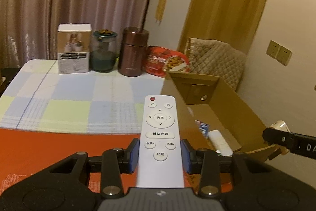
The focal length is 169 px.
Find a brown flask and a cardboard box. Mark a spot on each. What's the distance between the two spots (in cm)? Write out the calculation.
Brown flask: at (132, 52), depth ≈ 64.8 cm
Cardboard box: at (244, 112), depth ≈ 47.1 cm
Gap in the image plane ≈ 43.3 cm
Depth gap = 64.8 - 47.1 = 17.7 cm
Total distance = √(gap in the image plane² + depth gap²) = √(43.3² + 17.7²) = 46.8 cm
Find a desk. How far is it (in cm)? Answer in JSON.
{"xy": [75, 98], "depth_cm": 50.8}
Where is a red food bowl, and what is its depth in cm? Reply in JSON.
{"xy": [167, 62], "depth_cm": 73.0}
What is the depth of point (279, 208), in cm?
4.1
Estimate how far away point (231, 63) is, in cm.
90.5
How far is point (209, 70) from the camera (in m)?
0.883
